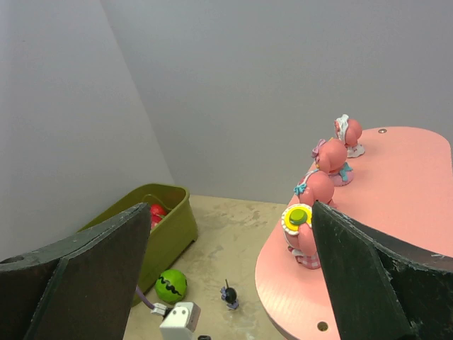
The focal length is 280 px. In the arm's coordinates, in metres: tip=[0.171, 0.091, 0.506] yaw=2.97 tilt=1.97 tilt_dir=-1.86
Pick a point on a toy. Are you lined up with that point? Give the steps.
Toy: pixel (348, 129)
Spot straight below the gripper: below the image
Gap right in the image ≈ 0.150 m
Gap up in the image ≈ 0.256 m
Image right, in the arm's axes = (cos(yaw), sin(yaw)) = (cos(2.97), sin(2.97)) = (-0.985, 0.171)
Image up, in the arm's axes = (-sin(yaw), cos(yaw)) = (-0.171, -0.985)
Move = gap right × image right + gap up × image up = 0.150 × (-0.985, 0.171) + 0.256 × (-0.171, -0.985) = (-0.192, -0.227) m
New position = tip + move = (0.171, 0.091) + (-0.192, -0.227) = (-0.021, -0.136) m
Distance to move = √((-0.192)² + (-0.227)²) = 0.297 m
Lined up (within 0.02 m)? 0.297 ≥ 0.02, so no
